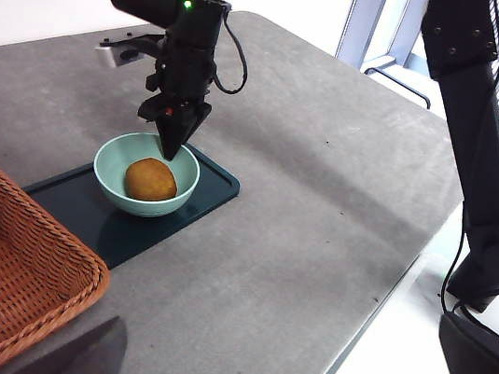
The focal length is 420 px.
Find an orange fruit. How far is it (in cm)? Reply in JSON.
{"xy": [150, 180], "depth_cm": 52.5}
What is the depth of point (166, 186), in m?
0.533
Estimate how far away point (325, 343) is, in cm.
48.4
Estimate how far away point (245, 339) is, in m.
0.460
